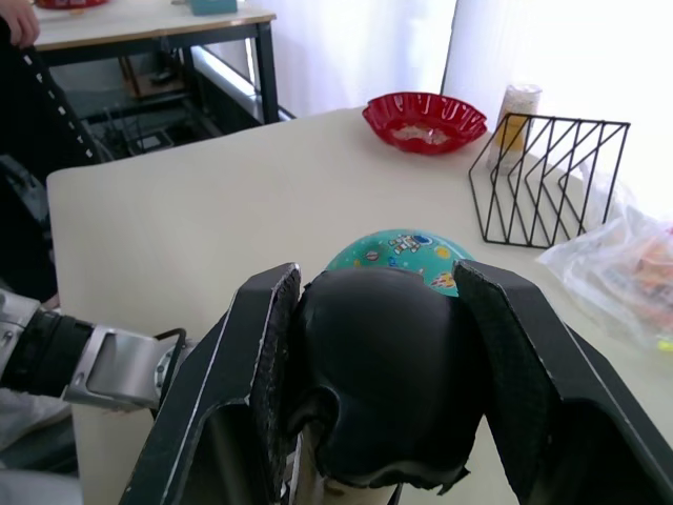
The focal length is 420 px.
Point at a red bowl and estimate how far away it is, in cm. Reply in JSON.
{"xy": [426, 123], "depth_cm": 89.3}
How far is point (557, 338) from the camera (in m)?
0.06
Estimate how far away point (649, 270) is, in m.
0.52
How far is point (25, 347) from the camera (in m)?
0.29
